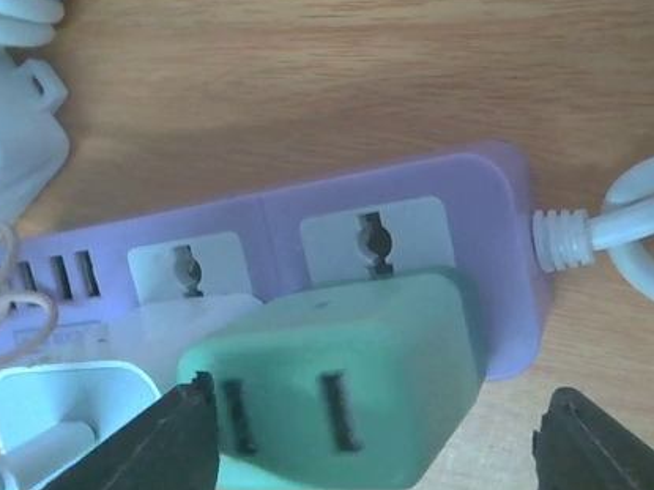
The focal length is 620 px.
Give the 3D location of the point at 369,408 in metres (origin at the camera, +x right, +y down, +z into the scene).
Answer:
(0.006, 0.023, 0.088)

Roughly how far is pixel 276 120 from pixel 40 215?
0.308 ft

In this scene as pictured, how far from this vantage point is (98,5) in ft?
0.603

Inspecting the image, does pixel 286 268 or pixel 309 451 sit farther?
pixel 286 268

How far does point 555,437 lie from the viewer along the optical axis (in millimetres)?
90

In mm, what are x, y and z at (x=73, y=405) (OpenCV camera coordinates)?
(-46, 29, 118)

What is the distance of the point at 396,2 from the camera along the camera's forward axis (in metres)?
0.149

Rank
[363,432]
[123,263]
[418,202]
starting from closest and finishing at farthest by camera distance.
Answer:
[363,432]
[418,202]
[123,263]

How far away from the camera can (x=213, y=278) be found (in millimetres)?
151

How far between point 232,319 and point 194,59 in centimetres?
8.1

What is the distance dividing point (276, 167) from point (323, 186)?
0.134 feet

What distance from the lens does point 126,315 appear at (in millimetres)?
151

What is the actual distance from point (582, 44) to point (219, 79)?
3.79 inches

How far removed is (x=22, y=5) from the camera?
167 mm

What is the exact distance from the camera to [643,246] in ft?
0.426

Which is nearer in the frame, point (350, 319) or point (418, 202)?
point (350, 319)

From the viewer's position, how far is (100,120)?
193mm

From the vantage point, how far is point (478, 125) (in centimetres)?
14.8

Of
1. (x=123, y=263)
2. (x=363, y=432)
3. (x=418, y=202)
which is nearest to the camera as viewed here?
(x=363, y=432)

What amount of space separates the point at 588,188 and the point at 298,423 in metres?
0.090

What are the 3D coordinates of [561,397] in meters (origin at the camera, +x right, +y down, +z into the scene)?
(0.034, 0.022, 0.089)

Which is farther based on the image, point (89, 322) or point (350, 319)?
point (89, 322)

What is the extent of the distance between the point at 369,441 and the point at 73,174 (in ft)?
0.495
